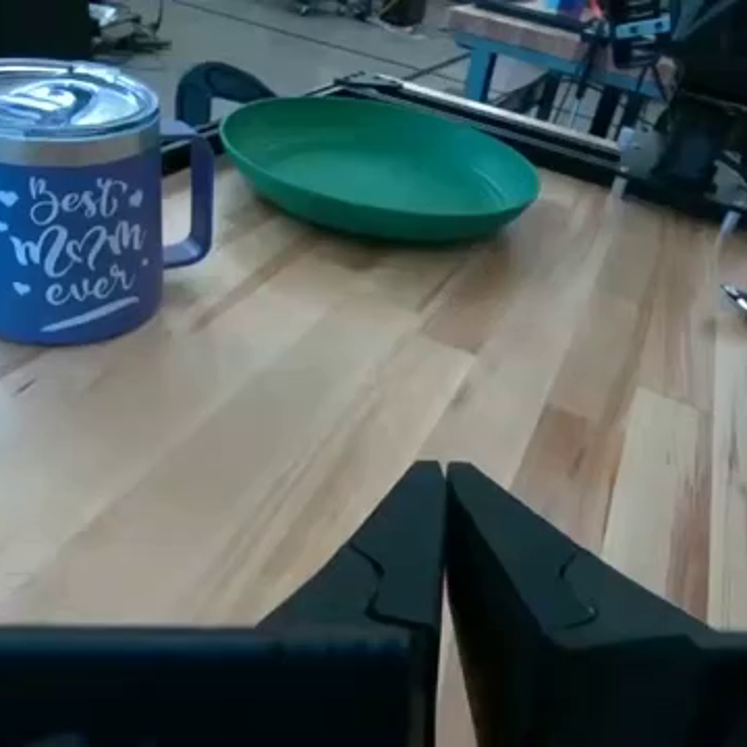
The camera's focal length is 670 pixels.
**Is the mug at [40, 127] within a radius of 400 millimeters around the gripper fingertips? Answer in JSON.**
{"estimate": true}

